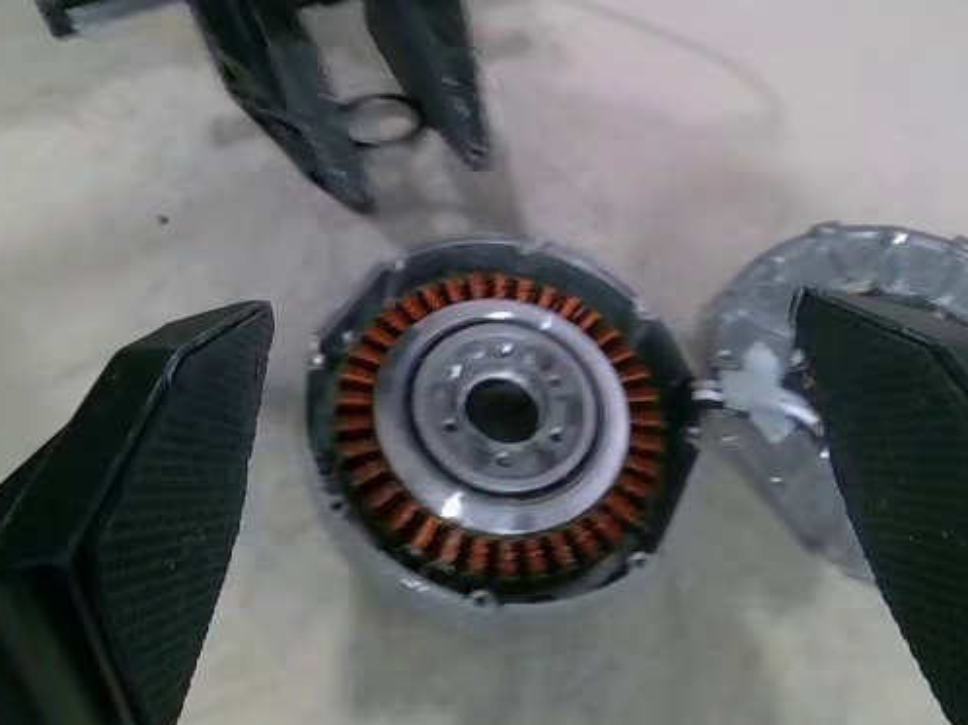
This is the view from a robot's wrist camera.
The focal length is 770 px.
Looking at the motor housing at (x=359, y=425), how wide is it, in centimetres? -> 9.1 centimetres
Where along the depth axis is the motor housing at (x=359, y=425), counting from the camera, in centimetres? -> 17.3 centimetres
